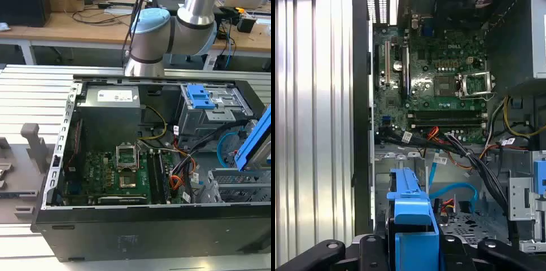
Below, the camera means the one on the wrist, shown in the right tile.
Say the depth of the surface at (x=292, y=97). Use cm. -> about 45.8 cm
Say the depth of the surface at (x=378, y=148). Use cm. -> about 46.7 cm
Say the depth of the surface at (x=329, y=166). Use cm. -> about 46.4 cm
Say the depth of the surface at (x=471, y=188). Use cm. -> about 48.7 cm
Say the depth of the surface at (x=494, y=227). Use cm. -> about 40.6 cm
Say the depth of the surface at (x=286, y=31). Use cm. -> about 46.3 cm
